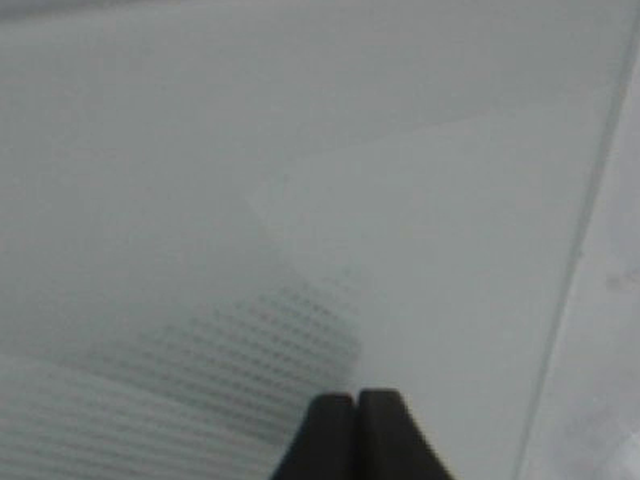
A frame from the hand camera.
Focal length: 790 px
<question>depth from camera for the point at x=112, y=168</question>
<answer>The point at x=112, y=168 sits about 9.2 cm away.</answer>
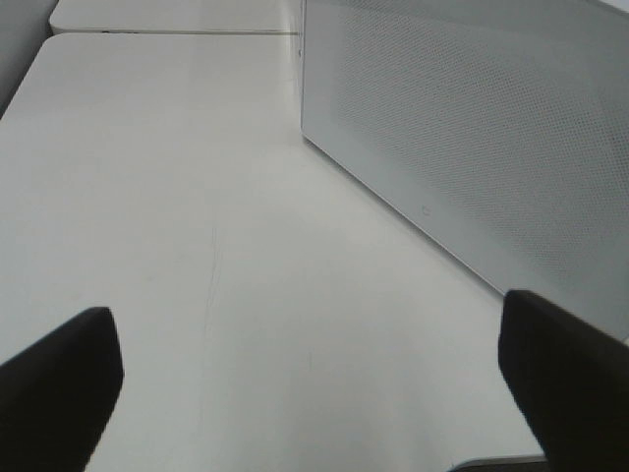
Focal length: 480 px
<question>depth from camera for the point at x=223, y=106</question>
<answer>The point at x=223, y=106 sits about 59.6 cm away.</answer>
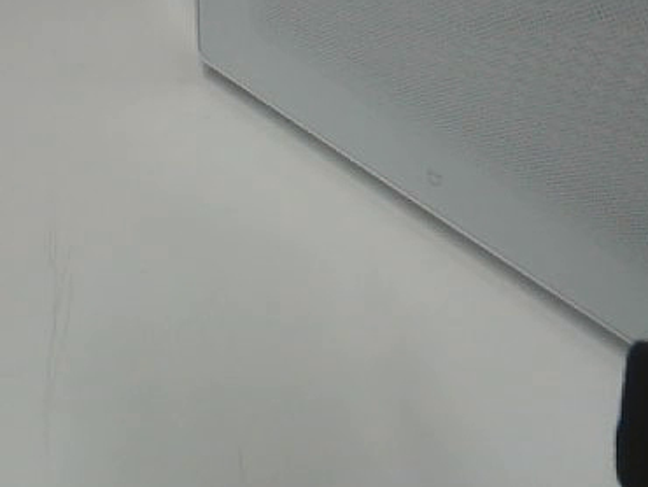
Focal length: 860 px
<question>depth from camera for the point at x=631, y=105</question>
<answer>The point at x=631, y=105 sits about 32.8 cm away.</answer>
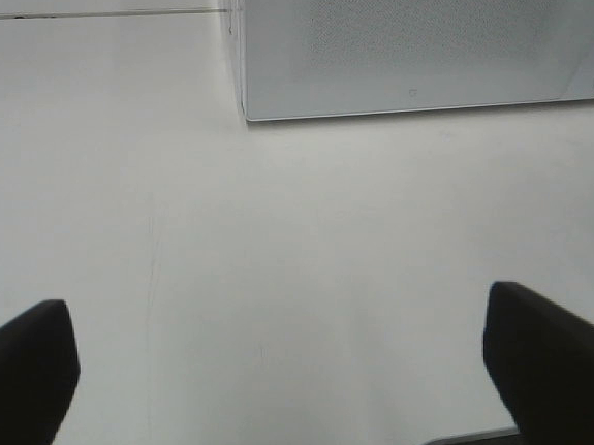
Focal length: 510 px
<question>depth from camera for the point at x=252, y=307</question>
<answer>The point at x=252, y=307 sits about 40.2 cm away.</answer>
